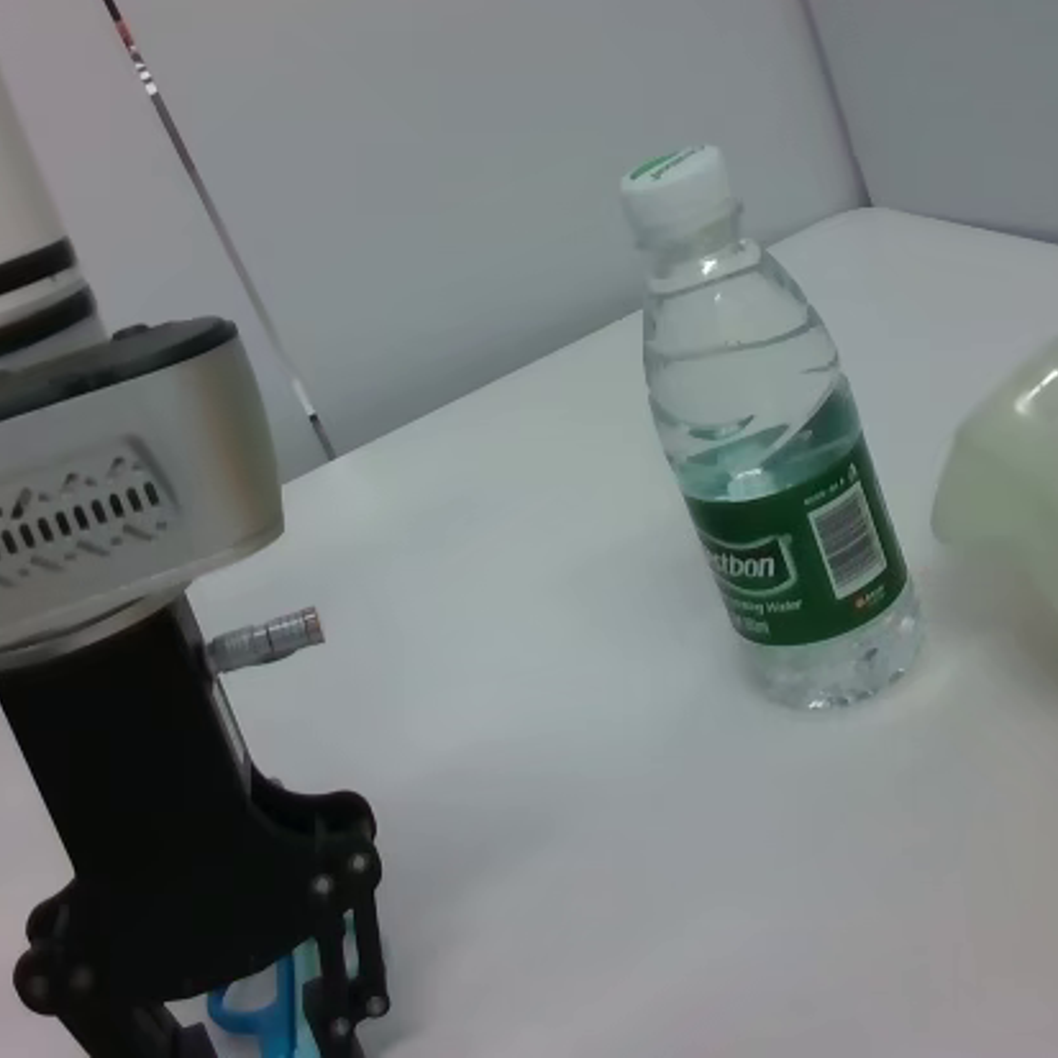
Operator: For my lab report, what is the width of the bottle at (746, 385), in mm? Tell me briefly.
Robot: The span of the bottle at (746, 385) from edge to edge is 58mm.
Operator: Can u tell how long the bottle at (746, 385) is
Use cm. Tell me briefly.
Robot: The span of the bottle at (746, 385) along its longest direction is 18.2cm.
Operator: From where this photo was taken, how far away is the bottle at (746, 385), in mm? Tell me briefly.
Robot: The camera is separated from the bottle at (746, 385) by 451mm.
